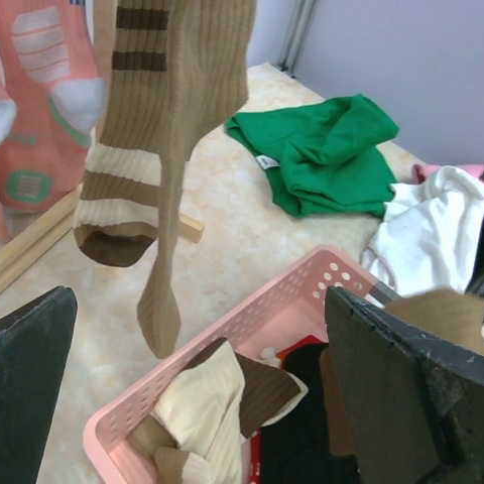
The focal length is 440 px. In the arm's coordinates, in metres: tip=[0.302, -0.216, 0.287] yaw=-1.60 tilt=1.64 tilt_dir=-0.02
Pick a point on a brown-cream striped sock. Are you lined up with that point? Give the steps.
Brown-cream striped sock: pixel (133, 123)
Going straight down, the gripper lands: below the image
Error right in the image ~ -0.035 m
Error up in the image ~ 0.113 m
Image right, in the arm's axes = (cos(yaw), sin(yaw)) = (cos(-1.60), sin(-1.60)) = (-0.029, -1.000)
Image up, in the arm's axes = (-sin(yaw), cos(yaw)) = (1.000, -0.029)
Move = error right * image right + error up * image up = -0.035 * (-0.029, -1.000) + 0.113 * (1.000, -0.029) = (0.114, 0.032) m
New position = tip + move = (0.302, -0.216) + (0.114, 0.032) = (0.416, -0.184) m
Distance to move = sqrt(0.114**2 + 0.032**2) = 0.118 m
Lined up (within 0.02 m)? 0.118 >= 0.02, so no
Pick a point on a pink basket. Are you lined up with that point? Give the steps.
Pink basket: pixel (278, 315)
Going straight down, the gripper lands: below the image
Error right in the image ~ 0.120 m
Error up in the image ~ 0.183 m
Image right, in the arm's axes = (cos(yaw), sin(yaw)) = (cos(-1.60), sin(-1.60)) = (-0.029, -1.000)
Image up, in the arm's axes = (-sin(yaw), cos(yaw)) = (1.000, -0.029)
Move = error right * image right + error up * image up = 0.120 * (-0.029, -1.000) + 0.183 * (1.000, -0.029) = (0.180, -0.125) m
New position = tip + move = (0.302, -0.216) + (0.180, -0.125) = (0.482, -0.341) m
Distance to move = sqrt(0.180**2 + (-0.125)**2) = 0.219 m
Lined up (within 0.02 m)? 0.219 >= 0.02, so no
